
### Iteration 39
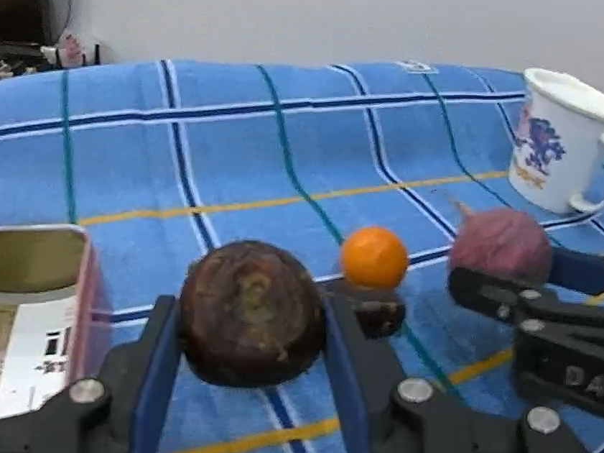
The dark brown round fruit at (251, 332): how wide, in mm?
37


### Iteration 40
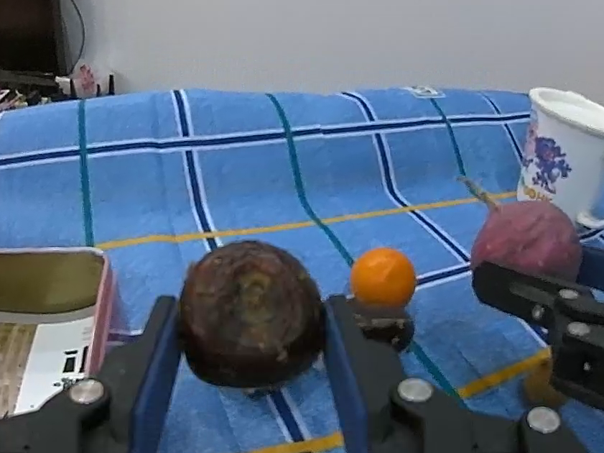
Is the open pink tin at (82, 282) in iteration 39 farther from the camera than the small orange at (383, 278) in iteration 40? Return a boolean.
false

